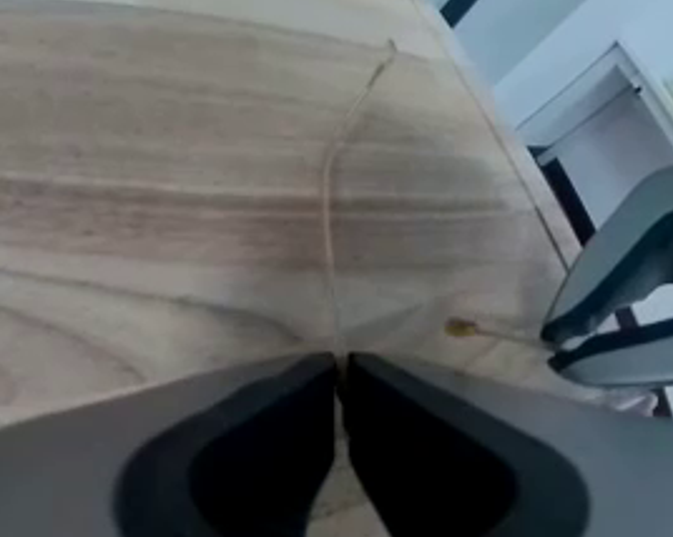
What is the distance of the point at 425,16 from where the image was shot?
25.8 centimetres

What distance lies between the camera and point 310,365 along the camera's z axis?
11.1cm

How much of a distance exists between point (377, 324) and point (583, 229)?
1.972 m

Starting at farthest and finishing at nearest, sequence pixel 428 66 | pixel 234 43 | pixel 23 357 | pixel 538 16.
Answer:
pixel 538 16 > pixel 428 66 > pixel 234 43 > pixel 23 357

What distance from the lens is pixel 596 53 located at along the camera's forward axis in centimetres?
92.5

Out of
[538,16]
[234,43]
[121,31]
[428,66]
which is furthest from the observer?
[538,16]

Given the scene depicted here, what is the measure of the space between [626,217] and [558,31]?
0.914 m

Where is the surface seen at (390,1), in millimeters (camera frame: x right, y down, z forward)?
(43, -201, 238)

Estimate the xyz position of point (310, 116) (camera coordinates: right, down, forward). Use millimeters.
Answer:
(-12, -66, 155)

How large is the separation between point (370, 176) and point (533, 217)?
0.397ft

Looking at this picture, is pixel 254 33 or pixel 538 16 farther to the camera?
pixel 538 16

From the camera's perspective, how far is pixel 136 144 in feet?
0.367

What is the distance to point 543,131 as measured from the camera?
4.780ft

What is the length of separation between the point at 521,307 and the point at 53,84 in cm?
22.0

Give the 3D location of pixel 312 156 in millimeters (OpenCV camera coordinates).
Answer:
(-10, -45, 148)

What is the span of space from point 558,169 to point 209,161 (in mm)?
2023

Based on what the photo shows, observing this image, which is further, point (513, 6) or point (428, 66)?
point (513, 6)

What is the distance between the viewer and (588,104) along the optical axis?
135.0 cm

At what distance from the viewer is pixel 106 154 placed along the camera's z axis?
10.6cm

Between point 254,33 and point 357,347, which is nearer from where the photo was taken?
point 357,347

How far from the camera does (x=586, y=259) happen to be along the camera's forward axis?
14.4 cm

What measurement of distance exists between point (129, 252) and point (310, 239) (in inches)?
2.37

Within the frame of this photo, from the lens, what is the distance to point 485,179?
0.206 metres
